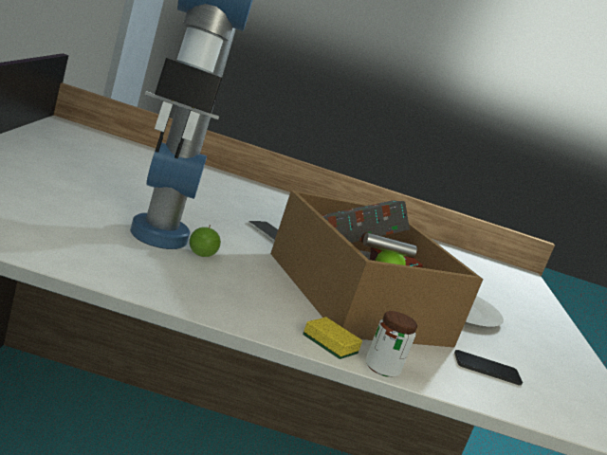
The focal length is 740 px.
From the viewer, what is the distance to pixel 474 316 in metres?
1.843

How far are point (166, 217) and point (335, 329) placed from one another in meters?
0.468

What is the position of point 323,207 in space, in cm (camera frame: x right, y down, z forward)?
(5.0, -5.0, 180.8)

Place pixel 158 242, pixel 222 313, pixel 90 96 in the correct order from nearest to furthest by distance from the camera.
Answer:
pixel 222 313
pixel 158 242
pixel 90 96

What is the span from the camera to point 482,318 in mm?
1837

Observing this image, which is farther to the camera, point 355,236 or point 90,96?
point 90,96

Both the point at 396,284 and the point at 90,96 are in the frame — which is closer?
the point at 396,284

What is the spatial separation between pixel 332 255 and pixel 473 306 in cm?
54.3

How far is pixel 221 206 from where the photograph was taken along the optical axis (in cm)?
205.4

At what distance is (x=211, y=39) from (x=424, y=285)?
67.4 centimetres

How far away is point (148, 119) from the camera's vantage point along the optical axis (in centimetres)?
238.8

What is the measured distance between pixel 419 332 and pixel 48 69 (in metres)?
1.409

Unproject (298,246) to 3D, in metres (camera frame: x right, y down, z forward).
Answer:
(-0.012, 0.045, 1.692)

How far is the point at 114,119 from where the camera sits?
94.30 inches

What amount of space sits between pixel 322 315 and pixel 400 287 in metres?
0.178

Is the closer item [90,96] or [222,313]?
[222,313]

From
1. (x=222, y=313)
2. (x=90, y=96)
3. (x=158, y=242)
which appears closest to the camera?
(x=222, y=313)

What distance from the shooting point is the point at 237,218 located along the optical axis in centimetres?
199.6

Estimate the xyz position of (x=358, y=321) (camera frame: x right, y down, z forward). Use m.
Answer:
(0.112, 0.190, 1.485)

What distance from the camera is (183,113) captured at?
1586 millimetres

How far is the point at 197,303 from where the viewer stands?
4.672 ft

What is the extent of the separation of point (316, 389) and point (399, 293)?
4.000ft

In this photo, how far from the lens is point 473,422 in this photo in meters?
1.371
